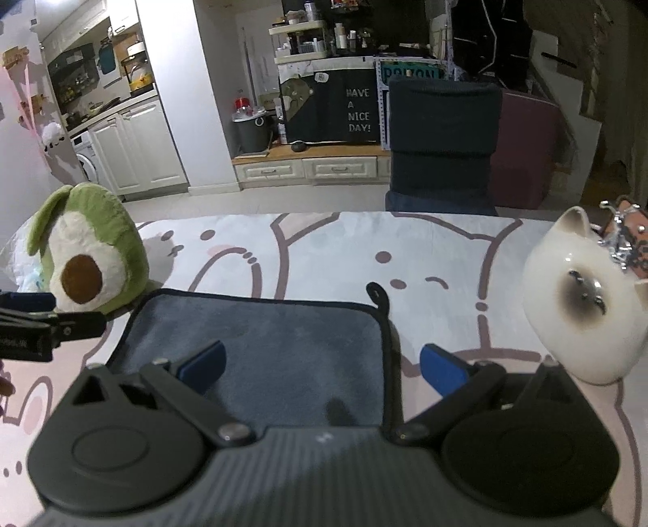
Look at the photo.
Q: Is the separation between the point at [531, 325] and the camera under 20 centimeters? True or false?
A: false
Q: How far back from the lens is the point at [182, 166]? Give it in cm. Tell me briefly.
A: From the lens, the point at [182, 166] is about 199.6 centimeters away.
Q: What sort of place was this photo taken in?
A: A home, with a kitchen area behind.
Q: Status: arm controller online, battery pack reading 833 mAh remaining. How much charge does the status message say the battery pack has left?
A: The battery pack has 833 mAh remaining.
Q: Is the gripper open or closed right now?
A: It's open.
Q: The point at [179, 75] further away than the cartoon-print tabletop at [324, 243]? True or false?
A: true
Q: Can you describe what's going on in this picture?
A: A gripper reaches over a surface with a cartoon animal print, where a dark grey cloth lies between an avocado-shaped plush and a white, cat-eared round object with a dark face. Part of another dark mechanical device shows at the left edge. Behind them are a chair, some shelves and a kitchen area with white cabinets.
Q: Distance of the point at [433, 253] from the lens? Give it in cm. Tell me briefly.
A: Seen from the camera, the point at [433, 253] lies at a depth of 34.8 centimeters.
